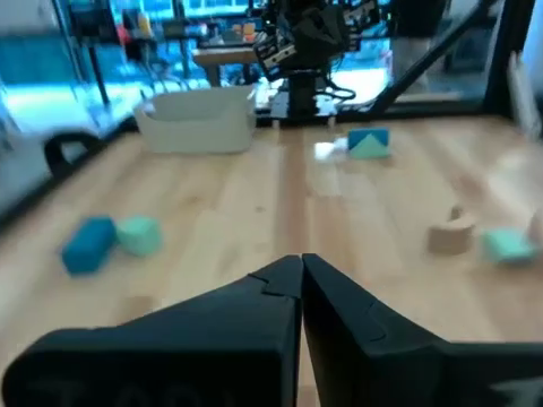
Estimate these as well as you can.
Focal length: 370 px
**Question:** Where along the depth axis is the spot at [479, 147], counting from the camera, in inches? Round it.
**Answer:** The camera depth at the spot at [479, 147] is 22 in.

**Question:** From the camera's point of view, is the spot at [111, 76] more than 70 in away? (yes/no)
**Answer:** Yes.

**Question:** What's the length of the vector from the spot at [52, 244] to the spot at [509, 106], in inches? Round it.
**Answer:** The distance separating the spot at [52, 244] and the spot at [509, 106] is roughly 30 in.

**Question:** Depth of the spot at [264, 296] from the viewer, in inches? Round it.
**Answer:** The z-distance from the camera to the spot at [264, 296] is 3 in.

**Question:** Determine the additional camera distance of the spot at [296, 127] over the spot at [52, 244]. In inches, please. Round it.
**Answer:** The spot at [296, 127] is farther from the camera than the spot at [52, 244] by 12 in.

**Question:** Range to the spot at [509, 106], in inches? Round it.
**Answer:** Looking through the camera, the spot at [509, 106] is about 27 in away.

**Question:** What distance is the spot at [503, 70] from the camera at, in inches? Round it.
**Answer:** The distance from the camera to the spot at [503, 70] comes out to 26 in.

